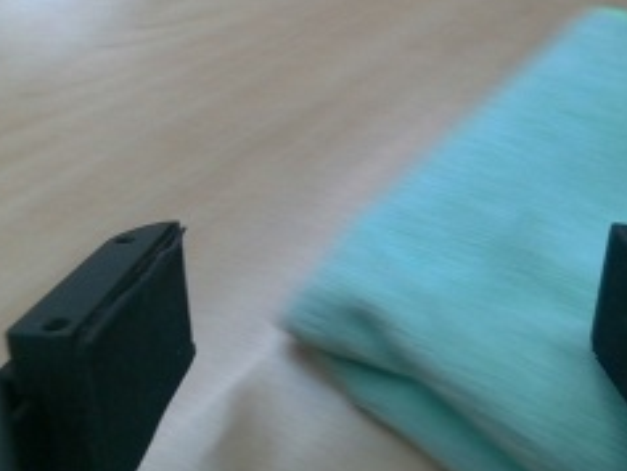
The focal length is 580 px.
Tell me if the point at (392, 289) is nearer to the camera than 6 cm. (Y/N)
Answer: N
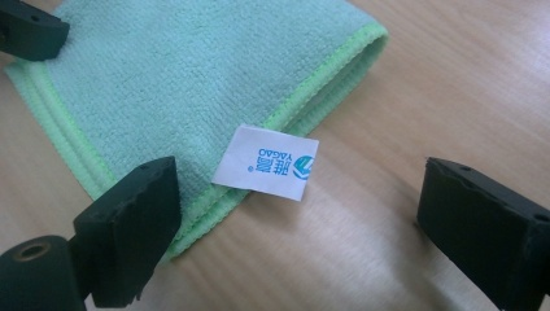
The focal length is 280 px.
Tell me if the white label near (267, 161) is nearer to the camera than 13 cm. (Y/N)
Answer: Y
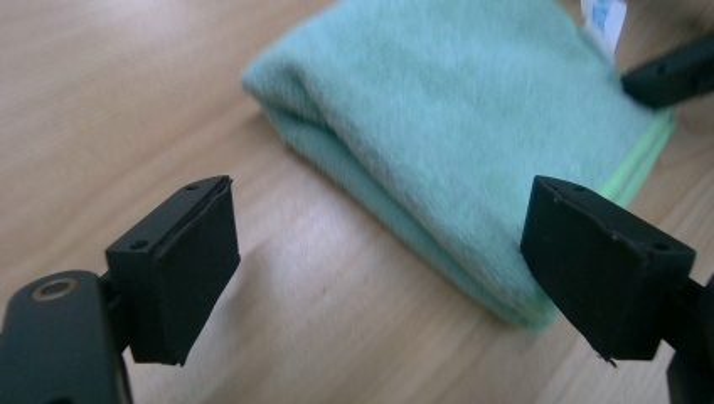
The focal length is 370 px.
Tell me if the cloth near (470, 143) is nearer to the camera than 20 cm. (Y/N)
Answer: Y
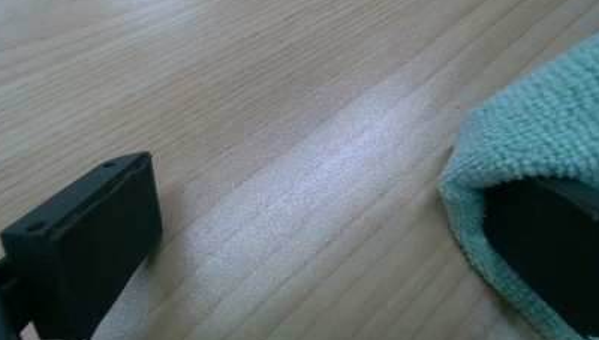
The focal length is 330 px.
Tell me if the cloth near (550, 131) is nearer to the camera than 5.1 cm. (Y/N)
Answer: N
